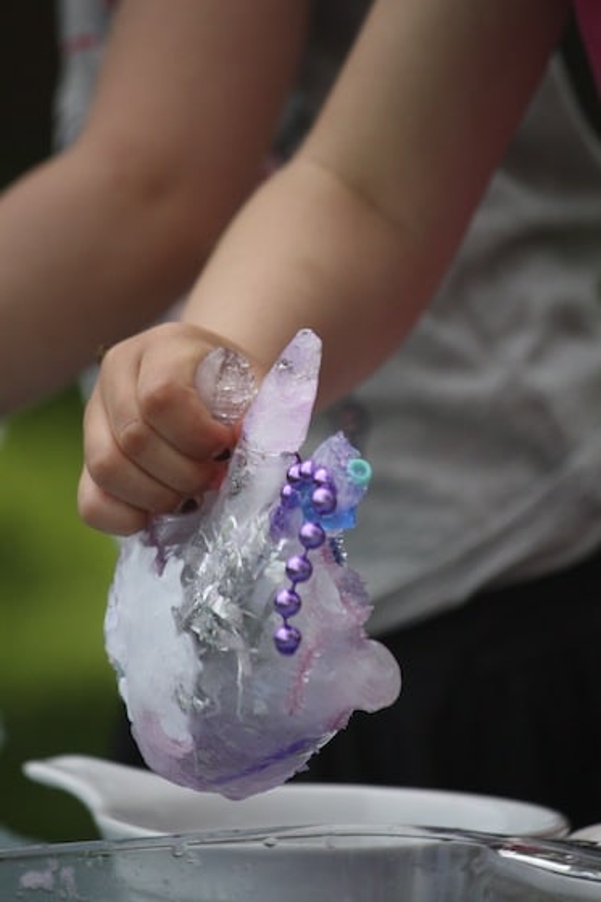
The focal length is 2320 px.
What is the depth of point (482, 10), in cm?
91.6
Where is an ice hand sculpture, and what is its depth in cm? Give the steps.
Position in the image: (250, 604)
Edge pixels: (211, 791), (308, 331)
Apparent size = sqrt((308 - 211)**2 + (791 - 331)**2) = 470 px
Physical size ~ 14.2 cm
Distance = focal length * physical size / apparent size = 2320 * 14.2 / 470 = 70.1 cm
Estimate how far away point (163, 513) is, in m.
0.753
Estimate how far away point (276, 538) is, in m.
0.696
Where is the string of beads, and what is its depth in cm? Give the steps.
Position in the image: (310, 537)
Edge pixels: (284, 653), (315, 464)
Apparent size = sqrt((315 - 284)**2 + (653 - 464)**2) = 192 px
Physical size ~ 5.6 cm
Distance = focal length * physical size / apparent size = 2320 * 5.6 / 192 = 67.7 cm
